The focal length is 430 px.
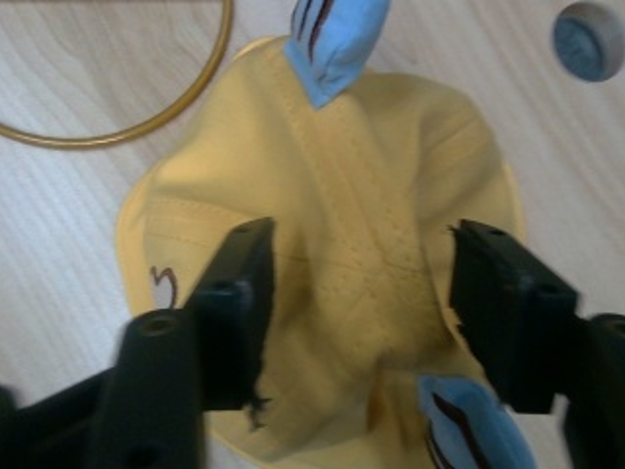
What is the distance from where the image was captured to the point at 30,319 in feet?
0.68

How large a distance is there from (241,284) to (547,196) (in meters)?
0.23

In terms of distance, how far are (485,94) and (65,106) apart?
0.23 m

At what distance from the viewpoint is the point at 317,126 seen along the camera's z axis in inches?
3.70

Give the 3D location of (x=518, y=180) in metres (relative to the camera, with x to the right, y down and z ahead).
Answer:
(0.118, -0.031, 0.240)

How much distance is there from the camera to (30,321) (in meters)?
0.21

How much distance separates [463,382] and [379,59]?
198mm

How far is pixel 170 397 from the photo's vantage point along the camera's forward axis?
0.05 metres

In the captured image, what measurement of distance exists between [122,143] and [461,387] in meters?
0.20

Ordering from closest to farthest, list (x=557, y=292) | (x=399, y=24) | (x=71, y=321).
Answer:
1. (x=557, y=292)
2. (x=71, y=321)
3. (x=399, y=24)

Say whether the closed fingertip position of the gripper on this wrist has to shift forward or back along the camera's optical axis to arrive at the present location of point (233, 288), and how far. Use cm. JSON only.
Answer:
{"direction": "back", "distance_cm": 4.1}

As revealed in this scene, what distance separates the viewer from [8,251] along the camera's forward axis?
8.21 inches

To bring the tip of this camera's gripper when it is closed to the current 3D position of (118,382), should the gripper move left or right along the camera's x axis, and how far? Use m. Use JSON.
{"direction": "left", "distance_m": 0.036}

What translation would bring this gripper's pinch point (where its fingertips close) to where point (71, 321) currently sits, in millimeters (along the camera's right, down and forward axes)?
(-130, 36, 98)

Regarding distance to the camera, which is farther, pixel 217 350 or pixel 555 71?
pixel 555 71

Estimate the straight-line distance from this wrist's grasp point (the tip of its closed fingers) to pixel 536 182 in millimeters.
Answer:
178

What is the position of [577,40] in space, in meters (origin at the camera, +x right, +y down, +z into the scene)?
(0.159, -0.117, 0.249)

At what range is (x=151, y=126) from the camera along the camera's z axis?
0.714ft

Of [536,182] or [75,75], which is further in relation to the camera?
[536,182]

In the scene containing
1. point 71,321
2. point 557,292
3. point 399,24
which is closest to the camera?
point 557,292

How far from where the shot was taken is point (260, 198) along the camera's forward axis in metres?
0.11

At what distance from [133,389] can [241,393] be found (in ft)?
0.08

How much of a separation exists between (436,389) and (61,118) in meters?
0.22

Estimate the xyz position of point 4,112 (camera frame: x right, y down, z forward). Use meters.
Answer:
(-0.152, -0.061, 0.212)

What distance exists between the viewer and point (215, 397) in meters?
0.07

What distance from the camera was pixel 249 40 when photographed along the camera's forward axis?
8.93 inches

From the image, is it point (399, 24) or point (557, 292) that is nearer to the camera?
point (557, 292)
